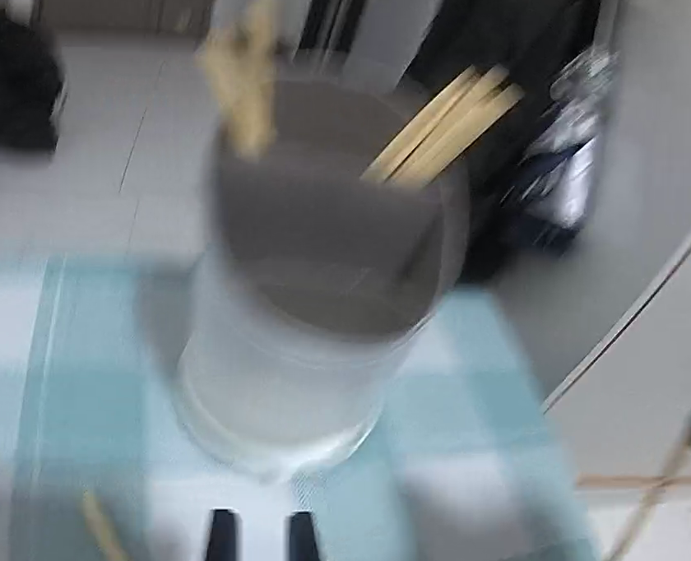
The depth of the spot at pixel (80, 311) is 0.297 meters.
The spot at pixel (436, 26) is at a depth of 0.587 meters.
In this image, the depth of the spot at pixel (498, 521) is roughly 0.280 meters.
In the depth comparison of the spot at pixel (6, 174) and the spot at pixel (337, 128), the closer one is the spot at pixel (337, 128).
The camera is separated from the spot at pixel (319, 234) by 0.230 meters.
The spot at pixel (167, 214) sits 1.102 meters from the camera.
